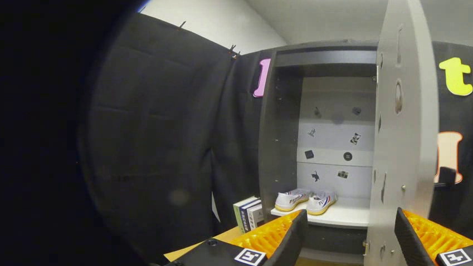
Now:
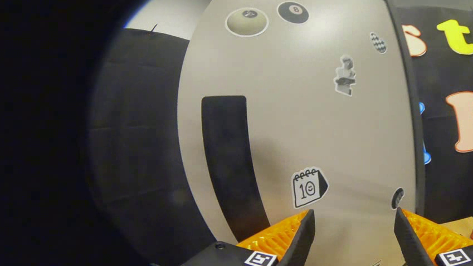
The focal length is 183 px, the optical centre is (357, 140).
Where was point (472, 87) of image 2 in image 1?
[459, 127]
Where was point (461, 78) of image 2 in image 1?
[450, 118]
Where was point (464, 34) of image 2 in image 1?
[464, 74]
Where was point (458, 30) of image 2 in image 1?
[459, 70]
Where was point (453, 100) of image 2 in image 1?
[439, 138]
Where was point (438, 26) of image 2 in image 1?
[440, 65]
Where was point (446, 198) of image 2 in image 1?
hidden
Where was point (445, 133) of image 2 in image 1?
hidden
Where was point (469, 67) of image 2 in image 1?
[461, 108]
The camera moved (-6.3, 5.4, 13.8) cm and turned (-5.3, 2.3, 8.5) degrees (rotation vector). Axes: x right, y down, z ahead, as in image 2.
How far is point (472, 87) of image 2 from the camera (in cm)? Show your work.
In image 1: (459, 127)
Lens distortion: too large to triangulate
Estimated depth ≈ 65.8 cm
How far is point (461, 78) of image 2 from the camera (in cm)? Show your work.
In image 1: (450, 118)
Lens distortion: too large to triangulate
Estimated depth ≈ 66.6 cm
